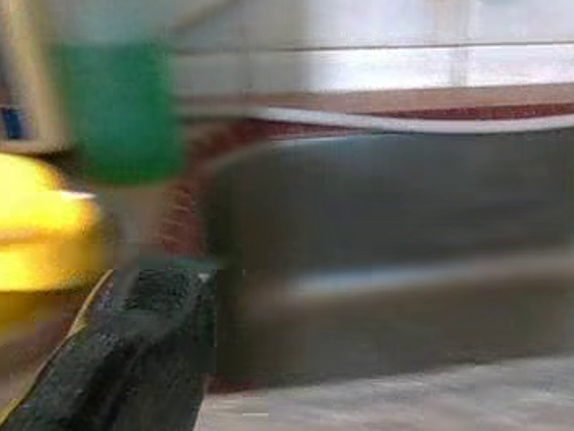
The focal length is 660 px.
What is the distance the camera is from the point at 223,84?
0.578 meters

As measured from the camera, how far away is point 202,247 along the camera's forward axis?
392mm

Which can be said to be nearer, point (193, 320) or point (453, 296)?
point (193, 320)

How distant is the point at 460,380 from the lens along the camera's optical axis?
0.204m

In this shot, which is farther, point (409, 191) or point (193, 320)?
point (409, 191)

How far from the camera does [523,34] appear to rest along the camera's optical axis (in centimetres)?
57.7

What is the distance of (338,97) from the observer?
57.0 cm

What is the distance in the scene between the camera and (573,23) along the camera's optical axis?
1.889ft

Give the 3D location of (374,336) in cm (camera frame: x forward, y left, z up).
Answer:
(51.9, -7.1, -9.7)

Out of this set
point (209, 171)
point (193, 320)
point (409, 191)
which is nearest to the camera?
point (193, 320)

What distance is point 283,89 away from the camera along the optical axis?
0.583 meters

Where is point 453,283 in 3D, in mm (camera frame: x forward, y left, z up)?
(561, -146, -59)

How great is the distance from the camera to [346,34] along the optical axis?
22.34 inches

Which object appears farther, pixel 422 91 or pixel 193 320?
pixel 422 91

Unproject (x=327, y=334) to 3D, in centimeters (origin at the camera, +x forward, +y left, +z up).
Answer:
(52.2, -3.3, -9.5)

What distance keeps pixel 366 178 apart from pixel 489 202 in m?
0.110

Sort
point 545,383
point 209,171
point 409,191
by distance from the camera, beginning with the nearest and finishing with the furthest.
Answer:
point 545,383 → point 209,171 → point 409,191

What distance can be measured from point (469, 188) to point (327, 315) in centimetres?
15.9

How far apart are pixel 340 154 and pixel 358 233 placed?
0.231ft

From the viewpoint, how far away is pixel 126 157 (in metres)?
0.407

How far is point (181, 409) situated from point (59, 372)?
0.020 meters

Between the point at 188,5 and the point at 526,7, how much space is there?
28.6 centimetres

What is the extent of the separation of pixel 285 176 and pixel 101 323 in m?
0.438
